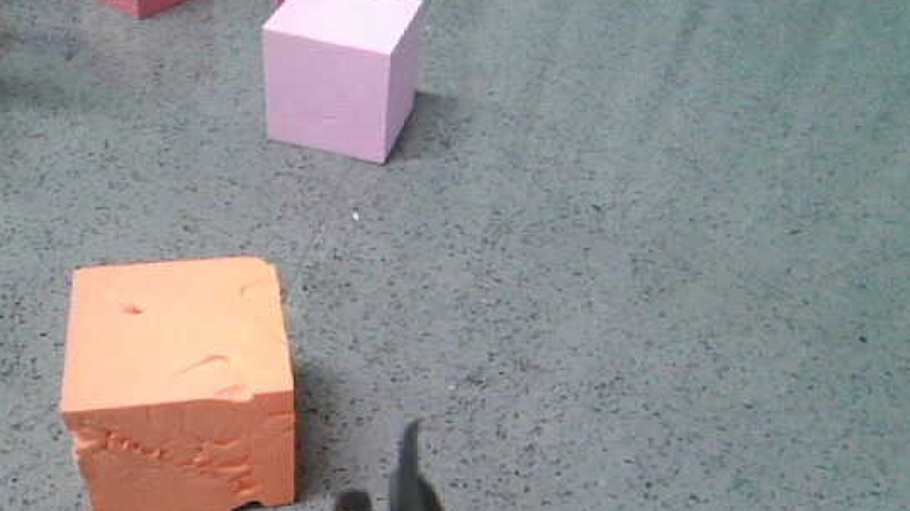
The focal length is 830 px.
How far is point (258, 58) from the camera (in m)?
0.491
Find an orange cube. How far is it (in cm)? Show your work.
Pixel: (182, 387)
Endpoints: (62, 400), (294, 382)
Apparent span = √((294 - 62)² + (400 - 382)²) = 233 px
True span ≈ 6.3 cm
Depth = focal length × true span / apparent span = 830 × 6.3 / 233 = 22.4 cm
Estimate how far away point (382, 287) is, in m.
0.357
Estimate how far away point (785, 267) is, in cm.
38.4
